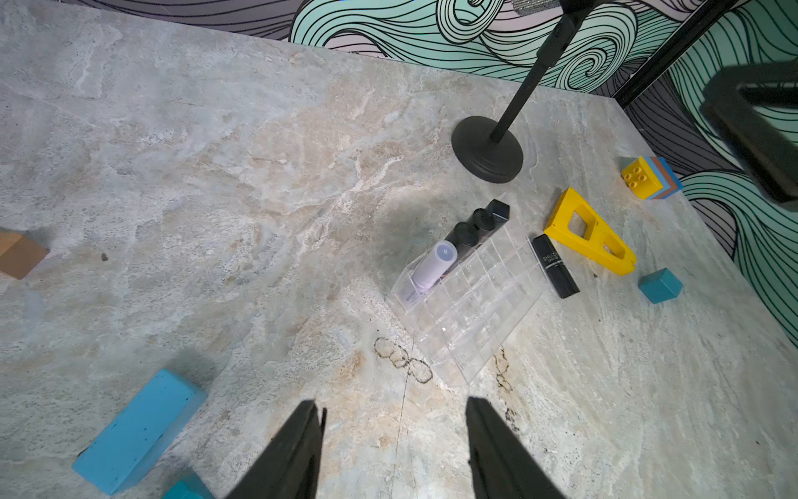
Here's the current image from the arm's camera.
If the wrist camera were remounted upside down, on which side of the blue block at x=117, y=460 would the gripper show up in its photos, left or right?
=> left
Which way, right or left, is the wrong direction to pan the camera to centre the blue block at x=117, y=460?
=> right
